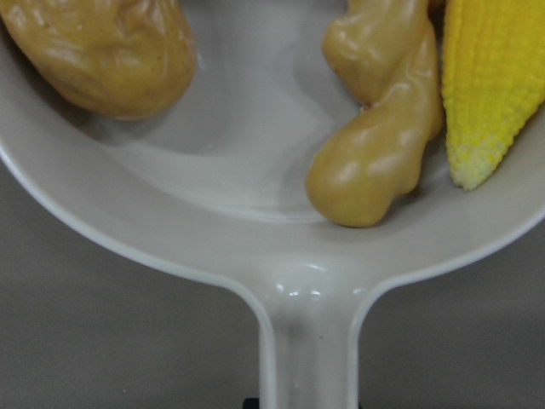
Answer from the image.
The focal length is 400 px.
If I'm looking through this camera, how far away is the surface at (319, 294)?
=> 13.3 cm
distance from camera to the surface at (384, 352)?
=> 20.4 cm
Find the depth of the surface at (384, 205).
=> 15.8 cm
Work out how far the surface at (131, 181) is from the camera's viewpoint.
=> 16.0 cm
